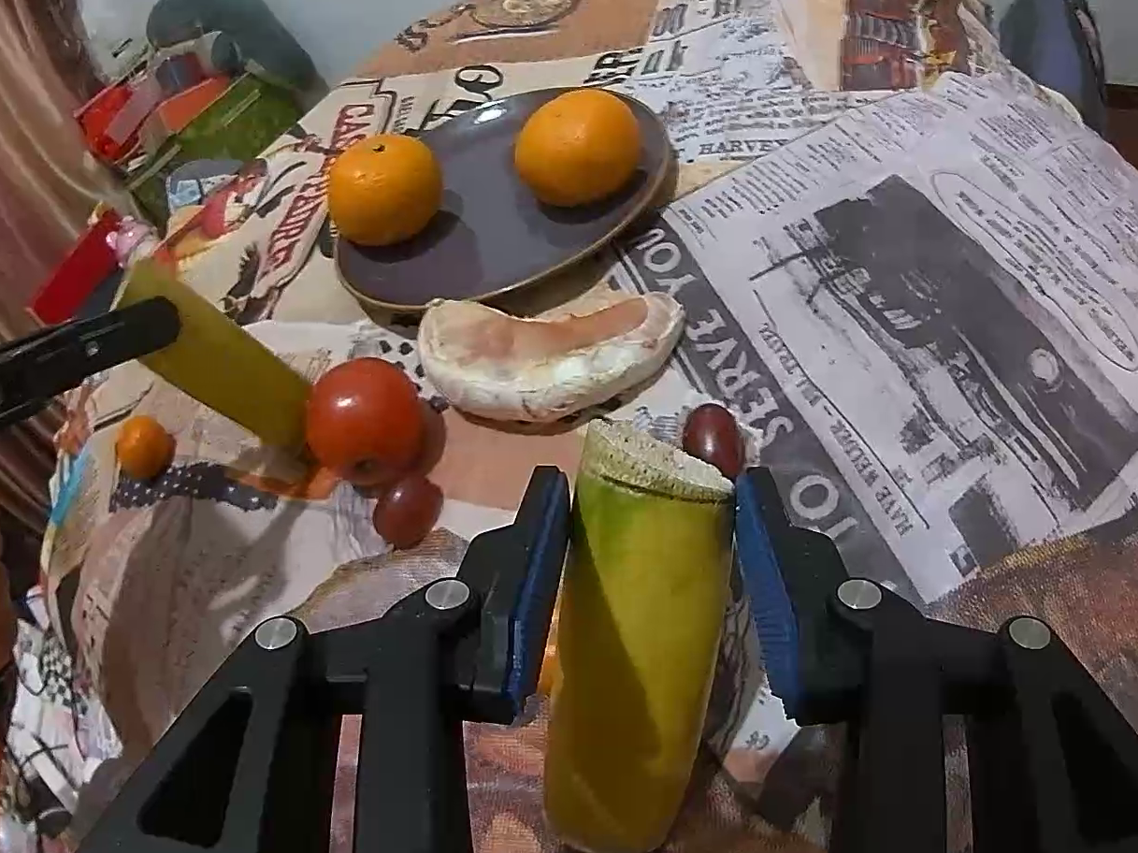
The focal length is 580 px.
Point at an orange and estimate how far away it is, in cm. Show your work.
Pixel: (577, 147)
Edges: (520, 177), (636, 119)
Size in the image = √((636 − 520)² + (177 − 119)²) = 130 px
True size ≈ 6.2 cm
Depth = focal length × true size ÷ size in the image = 580 × 6.2 ÷ 130 = 27.7 cm
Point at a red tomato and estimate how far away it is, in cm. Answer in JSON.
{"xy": [364, 417], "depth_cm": 18.8}
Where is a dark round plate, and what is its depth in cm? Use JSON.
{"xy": [488, 239], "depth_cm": 29.2}
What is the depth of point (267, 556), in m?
0.191
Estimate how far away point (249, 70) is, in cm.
121.2
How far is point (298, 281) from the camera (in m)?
0.307
